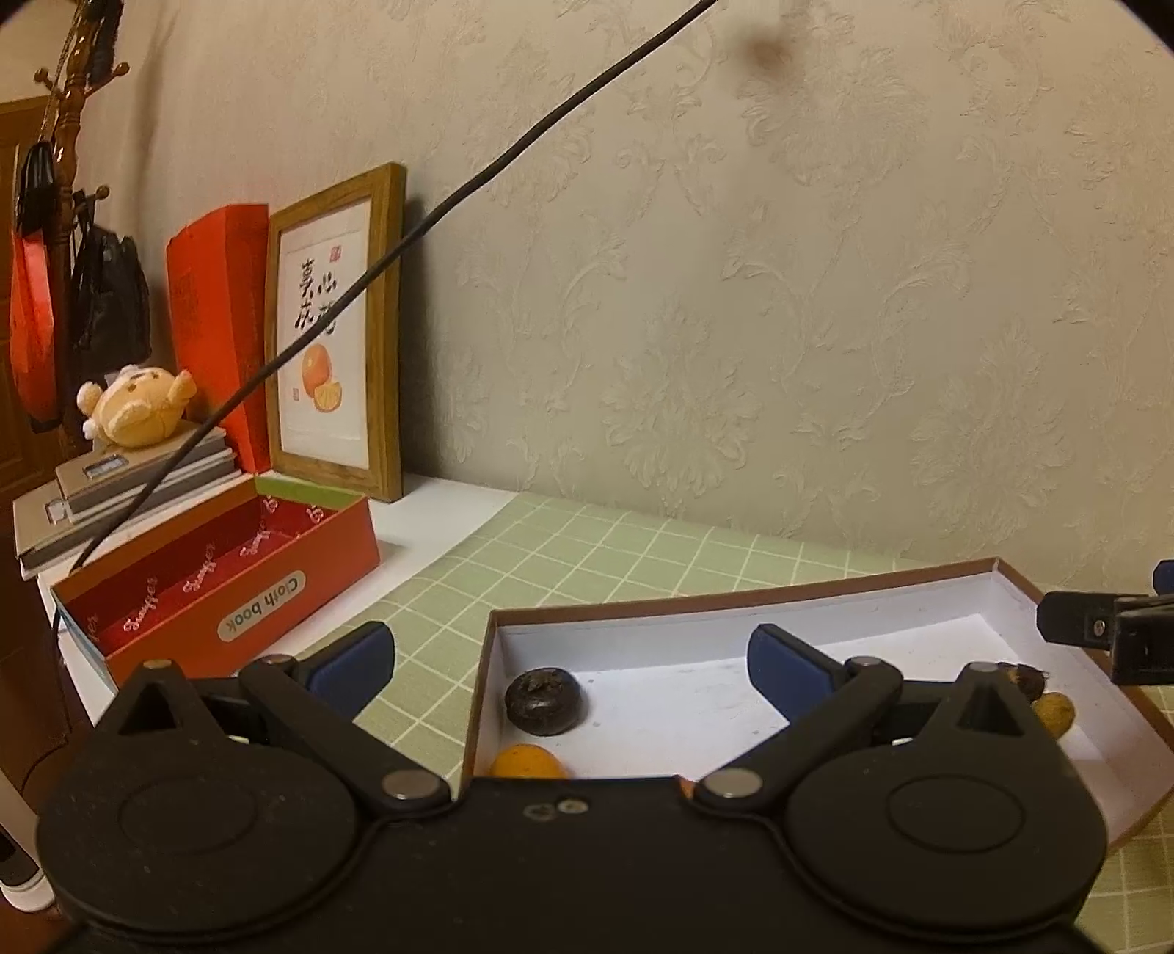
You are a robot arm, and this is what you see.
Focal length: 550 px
### Depth to the shallow white box at x=674, y=704, please. (in centimeters) Round it. Spell it out.
twenty-seven centimetres

### Does the dark round fruit at x=544, y=700 fit in 2 centimetres of space side to side? Yes or no?
no

### Is it the red box at x=218, y=256 or the orange fruit at x=523, y=759 that's closer to the camera?
the orange fruit

### depth of the dark round fruit at x=544, y=700
(in centimeters) Round it. Spell it out.
twenty-six centimetres

